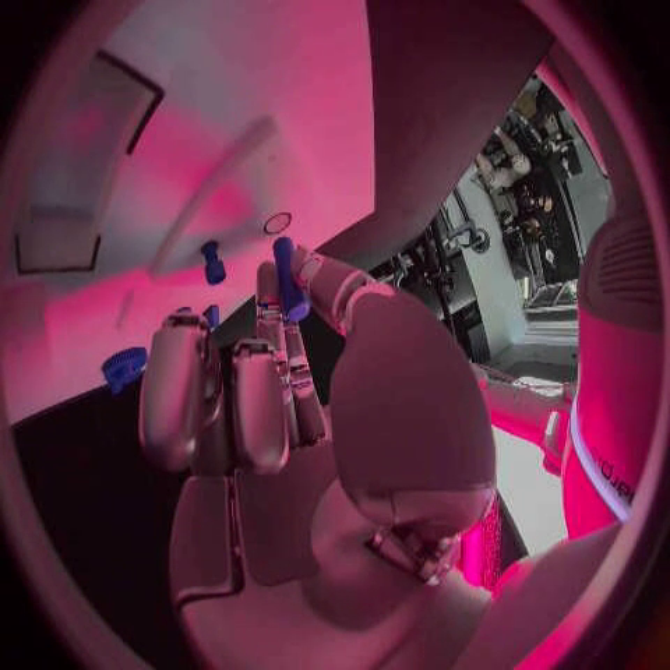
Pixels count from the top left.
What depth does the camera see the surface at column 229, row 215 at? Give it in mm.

92 millimetres.

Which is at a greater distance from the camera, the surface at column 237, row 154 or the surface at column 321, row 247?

The surface at column 321, row 247.

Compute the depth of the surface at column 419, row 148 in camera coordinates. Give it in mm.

126 millimetres.

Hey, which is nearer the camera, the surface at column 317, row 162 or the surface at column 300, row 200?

The surface at column 317, row 162.

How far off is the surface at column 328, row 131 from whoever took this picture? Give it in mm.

81 millimetres.

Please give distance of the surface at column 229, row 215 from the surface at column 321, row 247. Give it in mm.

149 millimetres.

